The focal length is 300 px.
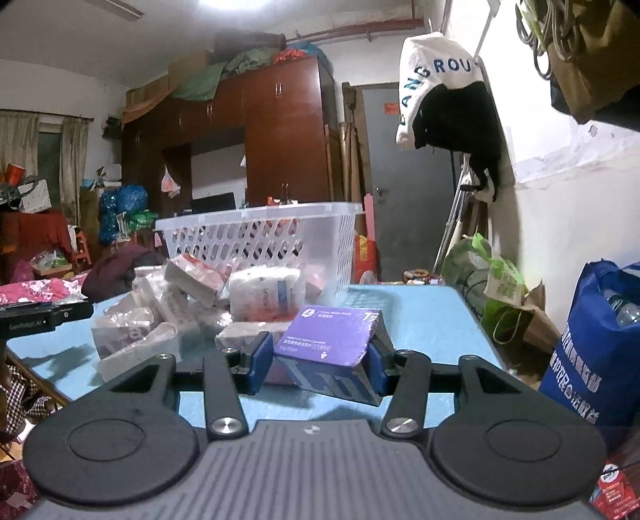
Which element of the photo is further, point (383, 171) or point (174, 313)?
point (383, 171)

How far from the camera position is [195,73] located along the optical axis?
8.350 ft

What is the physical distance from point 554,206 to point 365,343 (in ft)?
2.902

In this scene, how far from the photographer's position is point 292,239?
32.9cm

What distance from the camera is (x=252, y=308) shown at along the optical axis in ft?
0.880

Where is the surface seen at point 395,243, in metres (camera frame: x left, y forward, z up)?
(-0.705, 2.624, 0.216)

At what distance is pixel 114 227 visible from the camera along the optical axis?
2754mm

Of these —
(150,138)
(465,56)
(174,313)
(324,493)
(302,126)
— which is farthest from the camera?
(150,138)

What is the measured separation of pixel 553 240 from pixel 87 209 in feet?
13.675

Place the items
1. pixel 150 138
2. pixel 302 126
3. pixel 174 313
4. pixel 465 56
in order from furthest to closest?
pixel 150 138
pixel 302 126
pixel 465 56
pixel 174 313

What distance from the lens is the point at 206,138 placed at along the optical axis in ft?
9.033

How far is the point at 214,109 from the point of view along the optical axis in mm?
2566

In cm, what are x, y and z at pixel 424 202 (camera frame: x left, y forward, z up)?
(-95.3, 249.8, 58.4)

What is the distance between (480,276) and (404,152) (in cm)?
191.7

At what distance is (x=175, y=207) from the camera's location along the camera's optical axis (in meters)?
3.121

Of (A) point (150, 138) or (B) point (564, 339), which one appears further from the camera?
(A) point (150, 138)

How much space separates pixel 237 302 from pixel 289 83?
2652mm

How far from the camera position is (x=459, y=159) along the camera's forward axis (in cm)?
235.8

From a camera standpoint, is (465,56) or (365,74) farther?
(365,74)

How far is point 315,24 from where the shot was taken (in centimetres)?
246.9

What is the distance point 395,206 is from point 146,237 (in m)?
2.576

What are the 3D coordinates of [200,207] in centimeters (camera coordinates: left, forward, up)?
(131.0, 312.7, 67.7)

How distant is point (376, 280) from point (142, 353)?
99.76 inches
